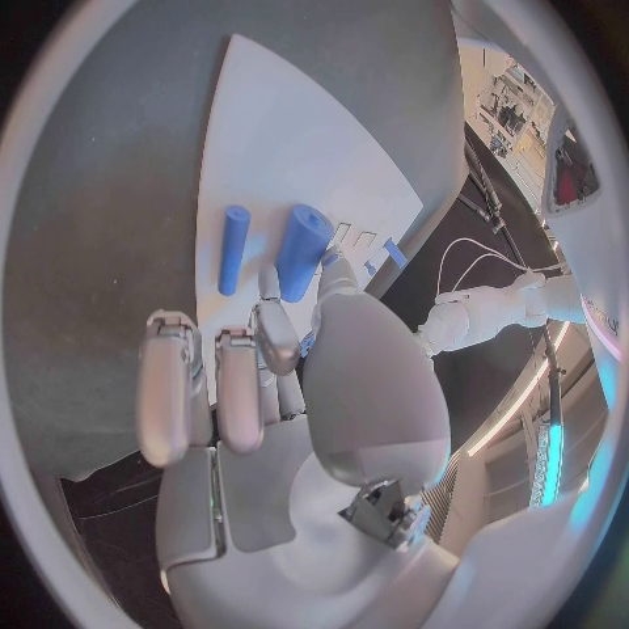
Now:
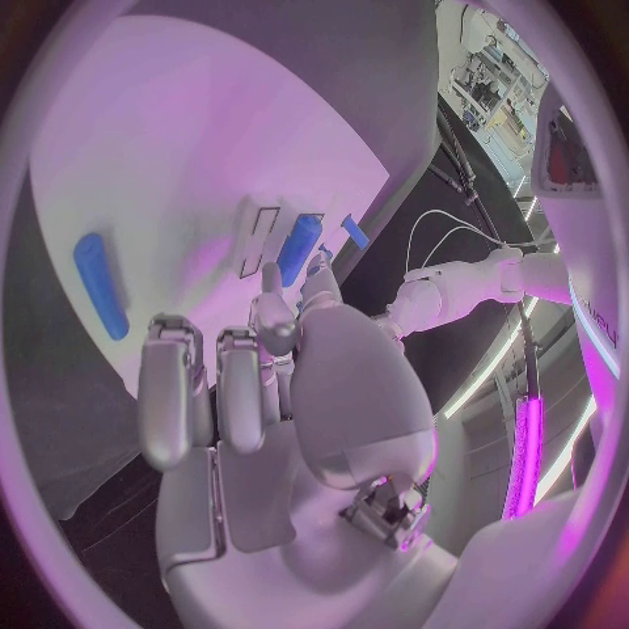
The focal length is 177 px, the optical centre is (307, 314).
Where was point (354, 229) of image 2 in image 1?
[394, 250]
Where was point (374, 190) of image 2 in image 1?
[410, 217]
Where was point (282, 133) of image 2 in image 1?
[356, 169]
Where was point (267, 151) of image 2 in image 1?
[346, 181]
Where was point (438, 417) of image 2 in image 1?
[460, 453]
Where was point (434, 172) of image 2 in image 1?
[463, 202]
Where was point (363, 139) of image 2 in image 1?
[405, 175]
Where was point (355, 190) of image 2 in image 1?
[396, 216]
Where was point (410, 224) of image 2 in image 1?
[442, 251]
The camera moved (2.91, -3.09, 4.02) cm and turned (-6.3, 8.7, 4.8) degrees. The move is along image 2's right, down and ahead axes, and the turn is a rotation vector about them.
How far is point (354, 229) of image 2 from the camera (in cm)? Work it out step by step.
Match in image 1: (394, 250)
Lens distortion: too large to triangulate
Depth ~ 23.2 cm
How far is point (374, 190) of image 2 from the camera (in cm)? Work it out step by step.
Match in image 1: (410, 217)
Lens distortion: too large to triangulate
Depth ~ 26.1 cm
